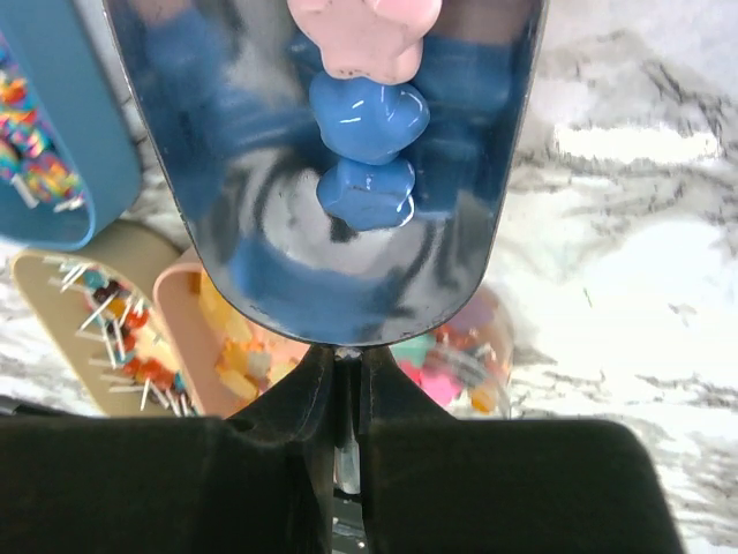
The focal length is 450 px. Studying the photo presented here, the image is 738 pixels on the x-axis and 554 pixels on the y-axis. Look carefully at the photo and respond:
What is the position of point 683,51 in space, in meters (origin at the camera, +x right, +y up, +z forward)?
(0.105, 0.077, 0.150)

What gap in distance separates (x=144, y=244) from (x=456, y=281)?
21.8 centimetres

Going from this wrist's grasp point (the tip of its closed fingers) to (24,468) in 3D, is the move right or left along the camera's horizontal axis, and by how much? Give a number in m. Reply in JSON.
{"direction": "left", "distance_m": 0.019}

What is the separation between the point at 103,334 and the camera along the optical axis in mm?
338

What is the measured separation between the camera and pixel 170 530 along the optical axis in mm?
29

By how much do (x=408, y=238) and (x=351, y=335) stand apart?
0.088 feet

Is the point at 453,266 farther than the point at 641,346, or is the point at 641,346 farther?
the point at 641,346

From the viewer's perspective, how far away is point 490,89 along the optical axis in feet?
0.262

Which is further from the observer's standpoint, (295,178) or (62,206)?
(62,206)

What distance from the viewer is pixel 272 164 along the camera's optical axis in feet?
0.305

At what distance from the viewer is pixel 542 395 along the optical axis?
271mm

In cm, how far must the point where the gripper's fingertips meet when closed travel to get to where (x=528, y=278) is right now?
11.3

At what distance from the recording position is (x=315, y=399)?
8.9 centimetres

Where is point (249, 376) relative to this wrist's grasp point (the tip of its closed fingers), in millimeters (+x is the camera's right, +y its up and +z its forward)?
(-81, -49, 172)

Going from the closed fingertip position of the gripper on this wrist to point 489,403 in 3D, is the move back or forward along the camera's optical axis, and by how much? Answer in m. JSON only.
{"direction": "forward", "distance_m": 0.078}

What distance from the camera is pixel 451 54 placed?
78 mm

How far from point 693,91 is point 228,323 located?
0.848 feet

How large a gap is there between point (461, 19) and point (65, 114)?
7.44 inches

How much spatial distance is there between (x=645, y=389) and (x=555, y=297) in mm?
81

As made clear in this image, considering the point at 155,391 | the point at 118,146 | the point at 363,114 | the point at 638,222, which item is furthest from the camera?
the point at 155,391

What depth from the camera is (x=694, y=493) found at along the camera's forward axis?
0.290 metres

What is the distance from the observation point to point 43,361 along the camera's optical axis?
1.409 feet

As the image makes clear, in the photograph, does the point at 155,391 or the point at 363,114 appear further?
the point at 155,391

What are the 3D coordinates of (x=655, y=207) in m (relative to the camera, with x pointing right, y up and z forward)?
(0.116, 0.030, 0.184)

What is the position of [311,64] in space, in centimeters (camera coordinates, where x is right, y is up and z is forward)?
(-1.1, 3.9, 8.1)

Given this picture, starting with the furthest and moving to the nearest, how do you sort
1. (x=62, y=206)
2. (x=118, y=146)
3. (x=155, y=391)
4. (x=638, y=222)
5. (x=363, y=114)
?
(x=155, y=391) > (x=62, y=206) > (x=118, y=146) > (x=638, y=222) > (x=363, y=114)

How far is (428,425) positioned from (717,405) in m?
0.280
